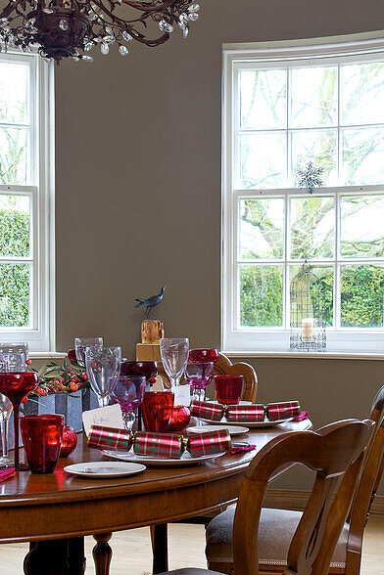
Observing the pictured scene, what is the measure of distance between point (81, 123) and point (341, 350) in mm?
1994

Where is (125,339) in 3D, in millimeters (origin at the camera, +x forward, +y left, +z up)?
(4839, 386, -307)

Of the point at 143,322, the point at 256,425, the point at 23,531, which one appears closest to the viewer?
the point at 23,531

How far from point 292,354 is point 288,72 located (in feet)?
5.42

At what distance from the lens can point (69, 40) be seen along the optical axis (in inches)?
105

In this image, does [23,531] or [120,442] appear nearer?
[23,531]

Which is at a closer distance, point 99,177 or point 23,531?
point 23,531

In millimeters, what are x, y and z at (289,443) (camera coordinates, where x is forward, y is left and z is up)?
(1462, -172, -276)

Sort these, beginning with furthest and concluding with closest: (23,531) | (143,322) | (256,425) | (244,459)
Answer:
(143,322) → (256,425) → (244,459) → (23,531)

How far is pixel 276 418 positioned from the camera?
2.48 metres

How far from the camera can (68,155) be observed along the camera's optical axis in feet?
16.0

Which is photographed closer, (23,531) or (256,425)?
(23,531)

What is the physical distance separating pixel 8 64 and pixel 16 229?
0.95 metres

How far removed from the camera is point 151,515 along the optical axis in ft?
5.37

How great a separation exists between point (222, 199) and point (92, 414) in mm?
3012

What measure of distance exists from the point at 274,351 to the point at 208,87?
62.2 inches

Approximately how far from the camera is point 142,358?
4.46 m

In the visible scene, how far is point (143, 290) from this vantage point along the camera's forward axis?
4.87 metres

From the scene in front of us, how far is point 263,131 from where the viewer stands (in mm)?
4981

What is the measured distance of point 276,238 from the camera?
4961mm

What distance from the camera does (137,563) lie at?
3639 mm

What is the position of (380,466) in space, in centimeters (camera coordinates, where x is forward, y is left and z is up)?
(230, -52, -50)

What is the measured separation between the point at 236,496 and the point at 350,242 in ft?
10.3
